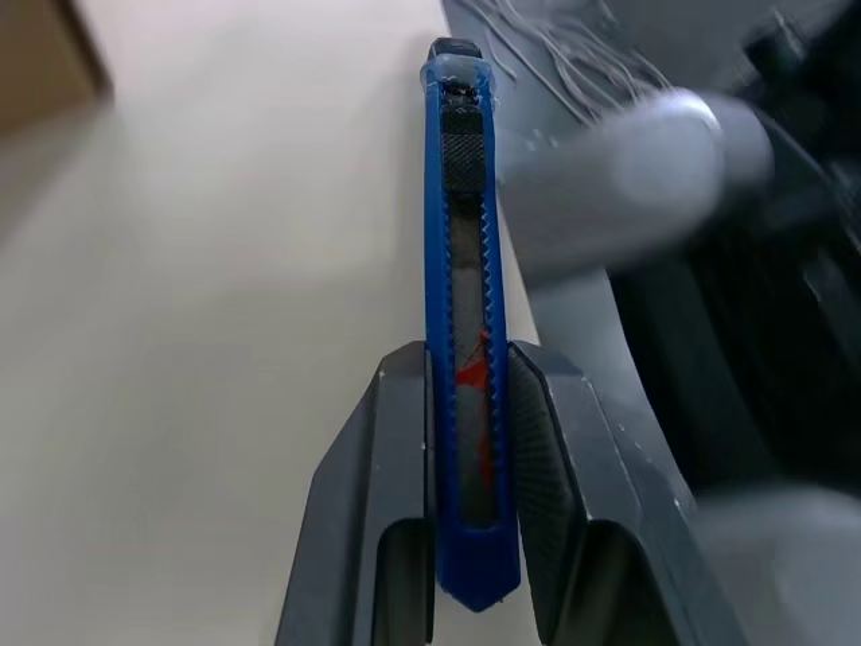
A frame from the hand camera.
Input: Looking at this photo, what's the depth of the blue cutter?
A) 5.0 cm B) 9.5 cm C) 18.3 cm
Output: B
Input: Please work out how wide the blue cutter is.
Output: 1.5 cm
